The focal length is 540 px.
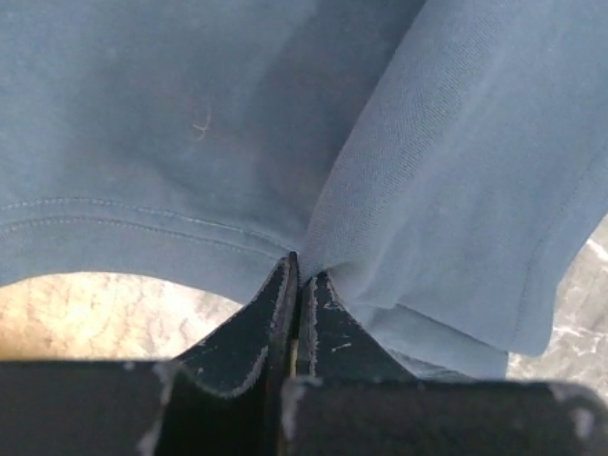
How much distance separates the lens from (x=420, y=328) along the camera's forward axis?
22.0 centimetres

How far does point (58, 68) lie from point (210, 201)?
0.219ft

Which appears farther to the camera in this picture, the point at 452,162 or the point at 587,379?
the point at 587,379

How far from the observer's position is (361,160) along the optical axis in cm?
15.8

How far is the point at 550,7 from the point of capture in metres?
0.172

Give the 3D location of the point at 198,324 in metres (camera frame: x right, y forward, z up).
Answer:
(-0.043, 0.224, -0.039)

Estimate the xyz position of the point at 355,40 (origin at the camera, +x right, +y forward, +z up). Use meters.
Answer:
(0.018, 0.182, 0.064)

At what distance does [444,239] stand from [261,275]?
72 mm

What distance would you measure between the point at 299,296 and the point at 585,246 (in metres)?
0.161

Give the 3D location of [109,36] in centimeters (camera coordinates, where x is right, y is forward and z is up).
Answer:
(-6.3, 17.5, 6.2)

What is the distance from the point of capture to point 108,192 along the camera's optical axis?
19.7cm

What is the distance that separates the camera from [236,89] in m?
0.186

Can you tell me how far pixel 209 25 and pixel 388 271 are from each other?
106 millimetres

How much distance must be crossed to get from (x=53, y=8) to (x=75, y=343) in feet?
0.419

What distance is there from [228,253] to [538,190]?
0.401 feet

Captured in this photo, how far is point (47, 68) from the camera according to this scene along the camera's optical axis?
7.01 inches

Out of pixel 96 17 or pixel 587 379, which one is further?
pixel 587 379

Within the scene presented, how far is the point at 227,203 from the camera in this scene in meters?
0.202

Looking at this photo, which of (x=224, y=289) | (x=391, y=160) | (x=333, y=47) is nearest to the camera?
(x=391, y=160)

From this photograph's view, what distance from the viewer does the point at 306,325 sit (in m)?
0.100

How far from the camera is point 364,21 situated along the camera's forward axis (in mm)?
180

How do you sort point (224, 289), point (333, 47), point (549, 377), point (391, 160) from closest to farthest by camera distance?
point (391, 160) < point (333, 47) < point (224, 289) < point (549, 377)

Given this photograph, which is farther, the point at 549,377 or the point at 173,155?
the point at 549,377
